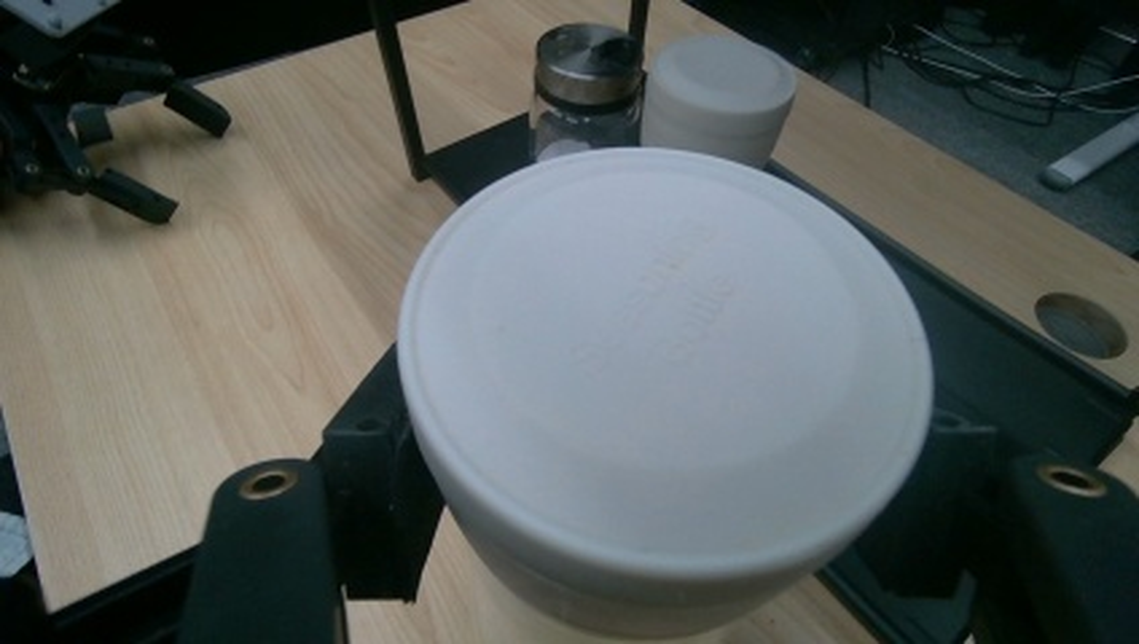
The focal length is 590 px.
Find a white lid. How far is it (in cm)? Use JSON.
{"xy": [667, 374], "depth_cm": 6.9}
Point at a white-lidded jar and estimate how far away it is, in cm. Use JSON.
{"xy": [721, 81], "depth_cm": 20.8}
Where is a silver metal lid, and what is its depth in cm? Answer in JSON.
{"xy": [586, 71], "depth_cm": 26.4}
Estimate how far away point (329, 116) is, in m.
0.426
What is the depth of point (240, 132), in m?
0.411
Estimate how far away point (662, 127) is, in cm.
21.7
